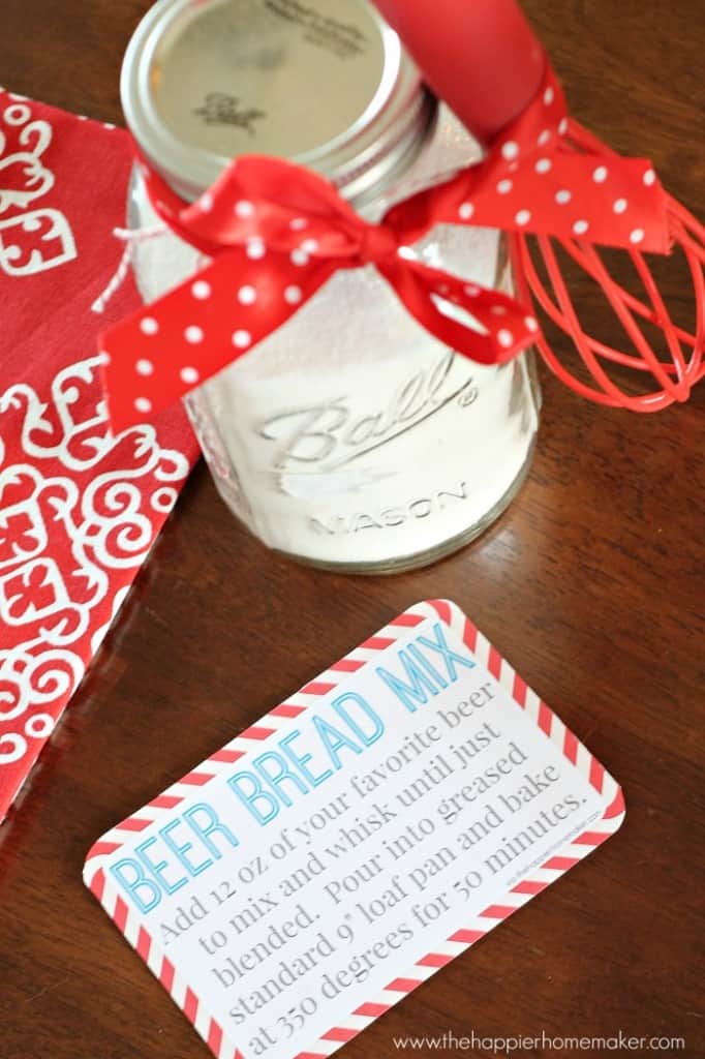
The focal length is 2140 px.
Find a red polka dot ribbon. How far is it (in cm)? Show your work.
Pixel: (326, 237)
Edge pixels: (101, 339), (652, 170)
Size in pixels = sqrt((652 - 101)^2 + (339 - 170)^2) = 576 px
Real size ≈ 13.7 cm
Depth = focal length * real size / size in pixels = 2140 * 13.7 / 576 = 50.9 cm
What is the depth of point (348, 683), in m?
0.630
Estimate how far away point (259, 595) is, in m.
0.650
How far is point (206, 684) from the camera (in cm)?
64.0
